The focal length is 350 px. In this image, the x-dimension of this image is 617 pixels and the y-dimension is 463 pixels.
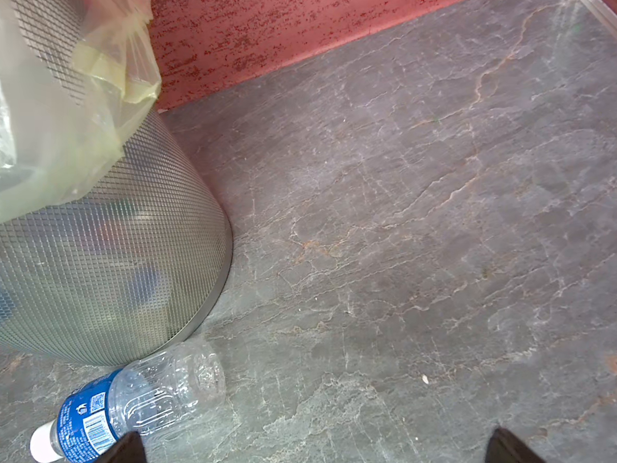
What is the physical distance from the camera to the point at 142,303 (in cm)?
29.1

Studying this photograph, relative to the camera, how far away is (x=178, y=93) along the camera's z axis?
571 mm

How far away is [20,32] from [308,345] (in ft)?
0.85

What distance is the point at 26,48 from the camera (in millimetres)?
142

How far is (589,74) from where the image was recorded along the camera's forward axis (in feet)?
1.18

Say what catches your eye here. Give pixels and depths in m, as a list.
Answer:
- blue-labelled bottle (137,413): 0.259 m

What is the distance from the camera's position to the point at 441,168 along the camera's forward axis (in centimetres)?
35.8

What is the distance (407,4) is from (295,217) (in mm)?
346

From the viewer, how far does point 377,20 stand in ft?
1.68

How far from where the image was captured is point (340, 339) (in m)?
0.30

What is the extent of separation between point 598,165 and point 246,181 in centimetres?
35.4

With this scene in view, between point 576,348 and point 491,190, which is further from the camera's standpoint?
point 491,190

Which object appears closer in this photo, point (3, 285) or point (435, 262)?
point (3, 285)

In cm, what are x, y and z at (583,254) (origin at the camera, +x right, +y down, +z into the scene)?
(21.9, 1.8, 27.7)

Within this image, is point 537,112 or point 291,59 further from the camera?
point 291,59

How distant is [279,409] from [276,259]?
135mm

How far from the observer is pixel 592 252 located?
0.903 ft

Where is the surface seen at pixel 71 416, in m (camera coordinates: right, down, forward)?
(-0.184, 0.134, 0.265)
